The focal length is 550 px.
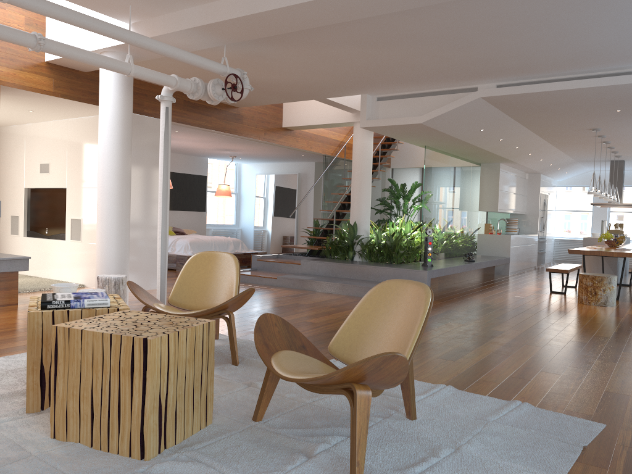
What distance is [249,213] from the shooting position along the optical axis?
14148 mm

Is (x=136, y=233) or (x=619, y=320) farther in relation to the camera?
(x=136, y=233)

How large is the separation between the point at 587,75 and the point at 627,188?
9950mm

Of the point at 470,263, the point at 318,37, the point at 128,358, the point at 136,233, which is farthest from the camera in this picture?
the point at 470,263

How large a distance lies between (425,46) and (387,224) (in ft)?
26.5

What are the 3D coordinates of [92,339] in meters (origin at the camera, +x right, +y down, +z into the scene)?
(-0.97, 0.44, 2.37)

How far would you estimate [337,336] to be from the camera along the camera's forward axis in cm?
285

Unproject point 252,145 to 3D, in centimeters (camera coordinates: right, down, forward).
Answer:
(-120, -173, 1038)

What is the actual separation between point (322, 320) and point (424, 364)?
174 centimetres

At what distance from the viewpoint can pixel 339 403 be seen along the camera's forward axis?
10.1ft

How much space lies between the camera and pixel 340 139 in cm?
1109

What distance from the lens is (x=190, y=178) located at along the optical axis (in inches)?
494

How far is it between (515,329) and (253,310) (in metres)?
2.71

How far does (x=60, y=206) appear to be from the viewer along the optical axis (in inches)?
304

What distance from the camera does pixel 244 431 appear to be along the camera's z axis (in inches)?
102

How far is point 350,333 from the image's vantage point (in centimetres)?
284

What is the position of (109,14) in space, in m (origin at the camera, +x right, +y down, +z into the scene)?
(-1.86, -2.00, 4.92)

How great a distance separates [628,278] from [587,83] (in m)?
7.09

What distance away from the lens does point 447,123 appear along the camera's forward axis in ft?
23.6

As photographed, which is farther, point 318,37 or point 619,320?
point 619,320

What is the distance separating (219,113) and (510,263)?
6.55 metres

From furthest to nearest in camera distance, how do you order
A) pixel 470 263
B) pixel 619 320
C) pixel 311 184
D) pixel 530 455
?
pixel 311 184
pixel 470 263
pixel 619 320
pixel 530 455

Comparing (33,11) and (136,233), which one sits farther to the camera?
(136,233)
